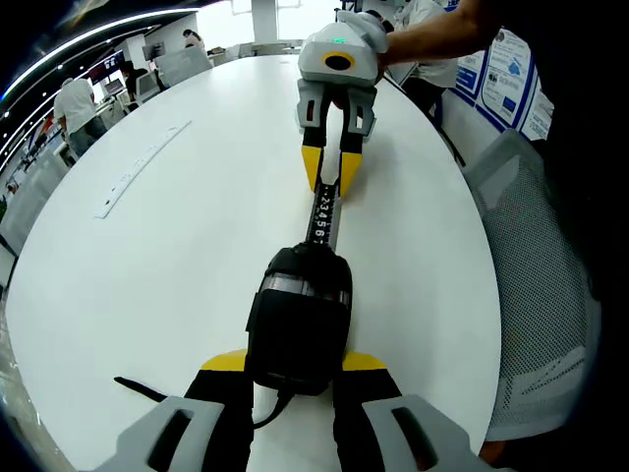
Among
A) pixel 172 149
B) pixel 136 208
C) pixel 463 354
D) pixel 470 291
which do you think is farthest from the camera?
pixel 172 149

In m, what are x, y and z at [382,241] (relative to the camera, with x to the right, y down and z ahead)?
(0.082, -0.009, 0.203)

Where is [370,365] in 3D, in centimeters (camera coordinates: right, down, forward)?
(3.3, 5.6, 8.7)

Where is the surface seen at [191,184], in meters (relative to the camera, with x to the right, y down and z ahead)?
(-0.152, -0.089, 0.247)

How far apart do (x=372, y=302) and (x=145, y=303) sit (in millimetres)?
220

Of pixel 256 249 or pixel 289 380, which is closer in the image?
pixel 289 380

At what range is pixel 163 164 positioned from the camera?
10.96 inches

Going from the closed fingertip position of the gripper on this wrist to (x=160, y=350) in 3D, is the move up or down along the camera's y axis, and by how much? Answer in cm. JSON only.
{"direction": "down", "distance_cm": 3.3}

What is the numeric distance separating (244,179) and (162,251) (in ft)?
0.435

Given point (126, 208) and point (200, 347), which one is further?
point (126, 208)

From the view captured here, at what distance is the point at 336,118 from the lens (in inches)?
13.71

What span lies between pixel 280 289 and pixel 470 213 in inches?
11.90

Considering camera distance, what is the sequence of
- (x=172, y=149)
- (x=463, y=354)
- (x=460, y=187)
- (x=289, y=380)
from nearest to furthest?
(x=289, y=380)
(x=463, y=354)
(x=460, y=187)
(x=172, y=149)

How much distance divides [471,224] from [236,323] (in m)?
0.312

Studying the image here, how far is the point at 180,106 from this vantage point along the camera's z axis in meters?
0.450

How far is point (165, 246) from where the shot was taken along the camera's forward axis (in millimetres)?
197

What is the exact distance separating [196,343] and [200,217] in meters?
0.137

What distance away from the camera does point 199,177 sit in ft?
0.830

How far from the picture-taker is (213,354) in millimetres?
146

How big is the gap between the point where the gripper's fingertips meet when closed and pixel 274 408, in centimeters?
6.9

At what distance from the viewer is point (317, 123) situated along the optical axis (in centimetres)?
19.1

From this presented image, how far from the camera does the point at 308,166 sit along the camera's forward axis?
0.208 metres

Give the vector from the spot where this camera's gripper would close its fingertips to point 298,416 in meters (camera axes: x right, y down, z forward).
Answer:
(-0.007, 0.069, 0.007)

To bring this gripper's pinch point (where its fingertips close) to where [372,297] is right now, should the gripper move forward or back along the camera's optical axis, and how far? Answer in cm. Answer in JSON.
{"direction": "forward", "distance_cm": 5.7}

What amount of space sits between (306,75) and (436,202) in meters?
0.226

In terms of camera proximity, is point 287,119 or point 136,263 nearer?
point 136,263

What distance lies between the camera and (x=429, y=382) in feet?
0.429
